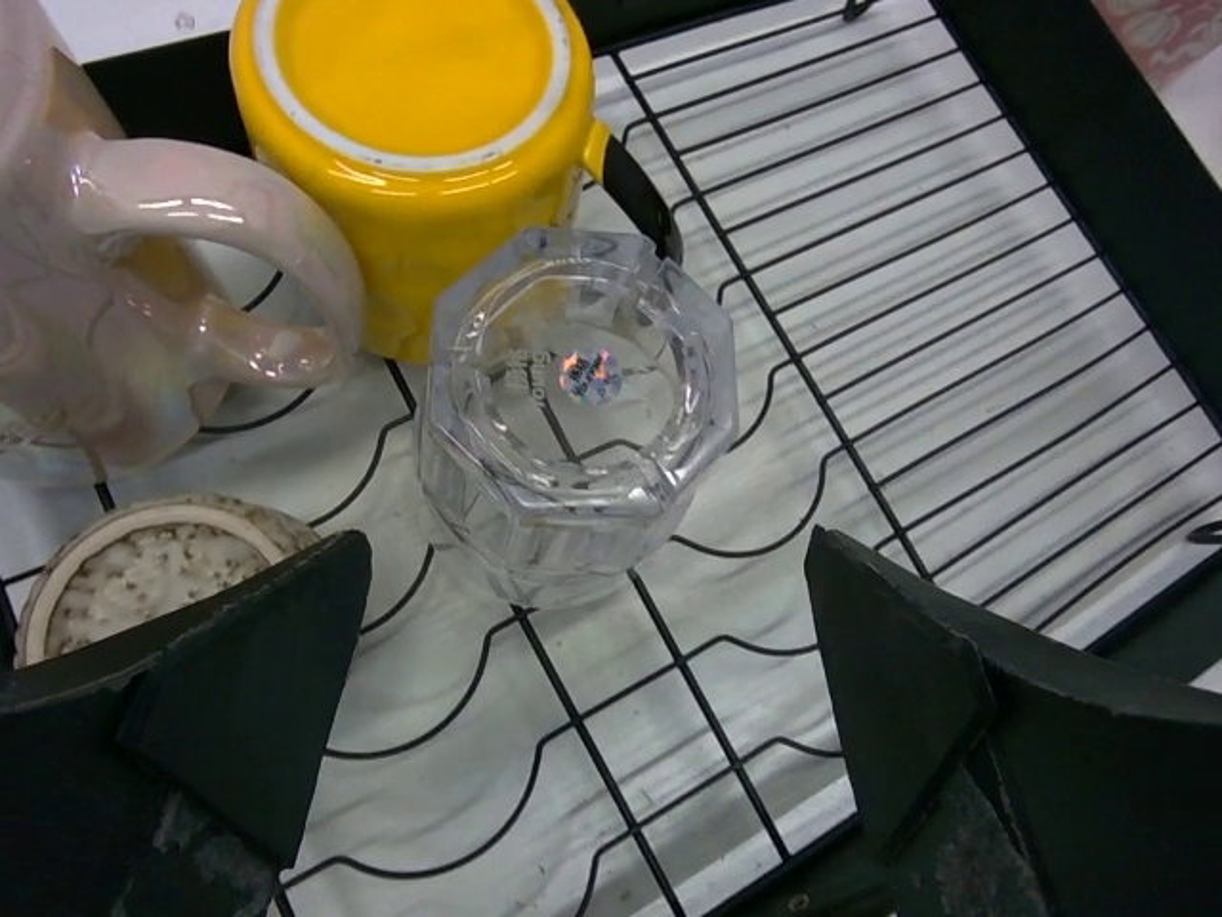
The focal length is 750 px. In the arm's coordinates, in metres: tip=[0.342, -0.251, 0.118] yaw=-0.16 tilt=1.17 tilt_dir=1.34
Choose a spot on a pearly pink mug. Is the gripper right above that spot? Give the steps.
Pearly pink mug: at (125, 348)
Spot straight below the gripper: (543, 636)
Offset right in the image ~ -0.104 m
Offset up in the image ~ 0.056 m
Image right, in the arm's axes = (cos(yaw), sin(yaw)) = (cos(-0.16), sin(-0.16)) = (0.987, -0.159)
Image up, in the arm's axes = (-sin(yaw), cos(yaw)) = (0.159, 0.987)
Move = offset right * image right + offset up * image up = -0.104 * (0.987, -0.159) + 0.056 * (0.159, 0.987) = (-0.094, 0.072) m
Target = tip + move = (0.342, -0.251) + (-0.094, 0.072) = (0.248, -0.179) m
Distance to move = sqrt((-0.094)**2 + 0.072**2) = 0.118 m
Lined up (within 0.02 m)? 0.118 >= 0.02, so no
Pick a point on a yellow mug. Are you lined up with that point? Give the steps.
Yellow mug: at (434, 123)
Spot straight below the gripper: (543, 636)
Offset right in the image ~ -0.036 m
Offset up in the image ~ 0.098 m
Image right, in the arm's axes = (cos(yaw), sin(yaw)) = (cos(-0.16), sin(-0.16)) = (0.987, -0.159)
Image up, in the arm's axes = (-sin(yaw), cos(yaw)) = (0.159, 0.987)
Move = offset right * image right + offset up * image up = -0.036 * (0.987, -0.159) + 0.098 * (0.159, 0.987) = (-0.020, 0.102) m
Target = tip + move = (0.342, -0.251) + (-0.020, 0.102) = (0.322, -0.149) m
Distance to move = sqrt((-0.020)**2 + 0.102**2) = 0.104 m
Lined up (within 0.02 m)? 0.104 >= 0.02, so no
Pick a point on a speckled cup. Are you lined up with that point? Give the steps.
Speckled cup: at (163, 554)
Spot straight below the gripper: (543, 636)
Offset right in the image ~ -0.094 m
Offset up in the image ~ 0.011 m
Image right, in the arm's axes = (cos(yaw), sin(yaw)) = (cos(-0.16), sin(-0.16)) = (0.987, -0.159)
Image up, in the arm's axes = (-sin(yaw), cos(yaw)) = (0.159, 0.987)
Move = offset right * image right + offset up * image up = -0.094 * (0.987, -0.159) + 0.011 * (0.159, 0.987) = (-0.091, 0.026) m
Target = tip + move = (0.342, -0.251) + (-0.091, 0.026) = (0.251, -0.225) m
Distance to move = sqrt((-0.091)**2 + 0.026**2) = 0.095 m
Lined up (within 0.02 m)? 0.095 >= 0.02, so no
